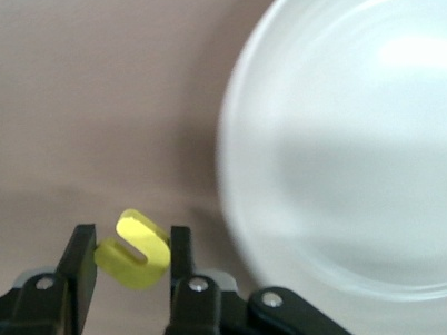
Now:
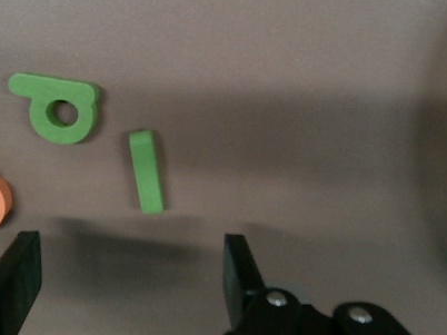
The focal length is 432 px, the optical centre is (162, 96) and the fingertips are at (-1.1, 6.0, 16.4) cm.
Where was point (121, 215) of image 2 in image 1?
out of view
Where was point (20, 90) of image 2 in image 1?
out of view
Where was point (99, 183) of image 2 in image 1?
out of view
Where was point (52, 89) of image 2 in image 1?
out of view
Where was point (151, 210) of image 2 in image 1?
out of view
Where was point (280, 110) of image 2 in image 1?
[72, 119]
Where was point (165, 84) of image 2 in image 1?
out of view
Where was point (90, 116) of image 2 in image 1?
out of view
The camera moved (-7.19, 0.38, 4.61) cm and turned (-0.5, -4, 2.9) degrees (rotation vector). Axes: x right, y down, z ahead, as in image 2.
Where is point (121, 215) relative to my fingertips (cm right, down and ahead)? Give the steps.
Match in image 1: out of view, so can't triangulate
Depth ≈ 17.2 cm
Right of the camera = (x - centre x) * depth / focal length = (121 - 162) * 17.2 / 432 = -1.6 cm
Down from the camera = (y - centre y) * depth / focal length = (215 - 96) * 17.2 / 432 = 4.7 cm
Offset = (right, down, depth) - fingertips = (-1.6, 4.7, 17.2) - (-1.1, 6.0, 16.4) = (-0.5, -1.3, 0.8) cm
If I closed now, would that point be between the fingertips? maybe
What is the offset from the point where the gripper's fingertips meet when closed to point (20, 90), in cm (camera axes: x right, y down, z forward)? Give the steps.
Match in image 1: out of view, so can't triangulate
Depth ≈ 15.8 cm
Right of the camera = (x - centre x) * depth / focal length = (20 - 162) * 15.8 / 432 = -5.2 cm
Down from the camera = (y - centre y) * depth / focal length = (90 - 96) * 15.8 / 432 = -0.2 cm
Offset = (right, down, depth) - fingertips = (-5.2, -0.2, 15.8) - (-1.1, 6.0, 16.4) = (-4.1, -6.2, -0.6) cm
If I closed now, would that point be between the fingertips? no
